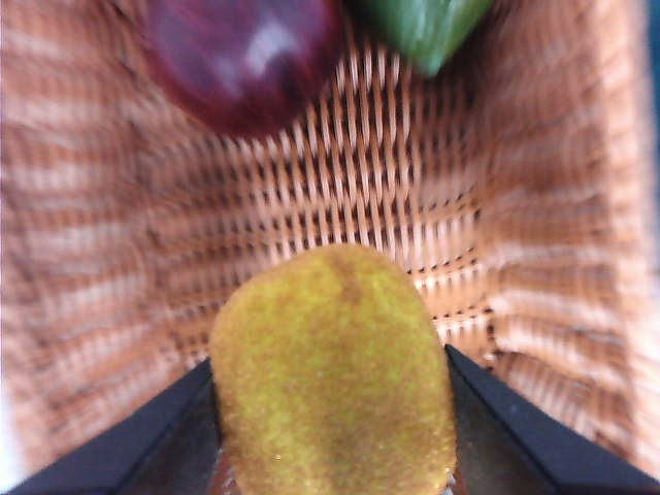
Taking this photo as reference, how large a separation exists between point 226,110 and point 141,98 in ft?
0.214

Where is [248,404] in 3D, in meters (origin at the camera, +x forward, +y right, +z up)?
(0.092, -0.018, -0.031)

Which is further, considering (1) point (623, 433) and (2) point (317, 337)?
(1) point (623, 433)

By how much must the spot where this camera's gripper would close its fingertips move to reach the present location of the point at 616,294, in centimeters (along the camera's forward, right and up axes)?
(0.8, 7.7, 1.7)

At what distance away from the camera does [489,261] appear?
184mm

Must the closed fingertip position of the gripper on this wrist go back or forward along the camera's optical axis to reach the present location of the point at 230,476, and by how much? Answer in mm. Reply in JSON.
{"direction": "forward", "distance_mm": 45}

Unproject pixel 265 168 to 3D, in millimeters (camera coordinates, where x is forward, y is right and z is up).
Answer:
(185, -29, 31)

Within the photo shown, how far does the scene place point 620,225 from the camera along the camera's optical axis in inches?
5.07

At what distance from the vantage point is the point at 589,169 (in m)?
0.132

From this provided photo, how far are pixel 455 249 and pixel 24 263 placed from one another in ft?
0.489

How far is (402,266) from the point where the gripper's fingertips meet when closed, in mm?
74

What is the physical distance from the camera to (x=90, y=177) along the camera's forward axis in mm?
164

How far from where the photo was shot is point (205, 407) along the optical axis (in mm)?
99

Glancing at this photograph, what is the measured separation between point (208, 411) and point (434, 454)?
48mm

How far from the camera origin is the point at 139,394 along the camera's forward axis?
0.584ft

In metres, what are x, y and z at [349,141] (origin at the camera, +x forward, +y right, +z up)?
(0.183, 0.004, 0.042)

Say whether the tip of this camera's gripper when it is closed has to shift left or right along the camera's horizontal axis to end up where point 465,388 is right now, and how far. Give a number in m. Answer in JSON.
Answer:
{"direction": "right", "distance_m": 0.026}

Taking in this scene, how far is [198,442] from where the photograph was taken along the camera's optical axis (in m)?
0.096

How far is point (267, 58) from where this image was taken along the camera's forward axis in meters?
0.128

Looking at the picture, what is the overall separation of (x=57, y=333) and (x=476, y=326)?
152 mm

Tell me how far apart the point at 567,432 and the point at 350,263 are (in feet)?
0.164

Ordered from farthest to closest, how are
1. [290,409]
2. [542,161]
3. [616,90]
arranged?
[542,161], [616,90], [290,409]

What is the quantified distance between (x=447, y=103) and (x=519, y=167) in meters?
0.040

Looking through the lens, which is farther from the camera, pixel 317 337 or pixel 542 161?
pixel 542 161

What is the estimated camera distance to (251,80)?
131mm

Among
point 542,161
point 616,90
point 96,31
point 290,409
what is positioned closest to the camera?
point 290,409

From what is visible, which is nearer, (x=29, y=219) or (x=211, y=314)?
(x=29, y=219)
